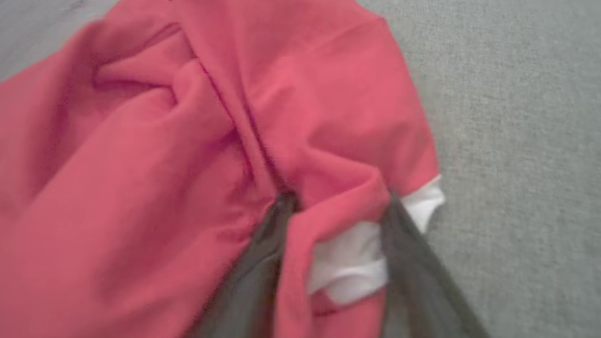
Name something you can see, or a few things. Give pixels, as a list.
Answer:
- white cuff (354, 266)

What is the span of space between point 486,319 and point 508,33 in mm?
133

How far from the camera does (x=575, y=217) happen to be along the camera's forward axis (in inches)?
3.35

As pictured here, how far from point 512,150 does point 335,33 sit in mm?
76

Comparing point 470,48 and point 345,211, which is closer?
point 345,211

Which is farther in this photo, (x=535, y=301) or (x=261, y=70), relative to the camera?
(x=261, y=70)

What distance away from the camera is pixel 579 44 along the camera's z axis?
12.7 centimetres

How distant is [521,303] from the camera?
76 millimetres

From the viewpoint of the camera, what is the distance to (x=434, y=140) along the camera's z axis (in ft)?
0.352

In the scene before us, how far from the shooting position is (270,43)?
0.346 feet

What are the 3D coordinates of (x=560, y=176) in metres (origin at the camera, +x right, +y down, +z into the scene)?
(0.089, 0.002, 0.093)

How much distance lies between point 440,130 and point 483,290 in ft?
0.190

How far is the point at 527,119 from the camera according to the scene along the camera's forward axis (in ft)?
0.351

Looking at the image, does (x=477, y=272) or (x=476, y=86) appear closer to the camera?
(x=477, y=272)

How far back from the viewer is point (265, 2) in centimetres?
10.7

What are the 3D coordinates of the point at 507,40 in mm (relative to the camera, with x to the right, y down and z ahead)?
(98, -62, 133)

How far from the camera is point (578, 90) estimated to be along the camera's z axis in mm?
112

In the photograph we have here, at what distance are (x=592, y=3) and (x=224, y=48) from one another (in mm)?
198
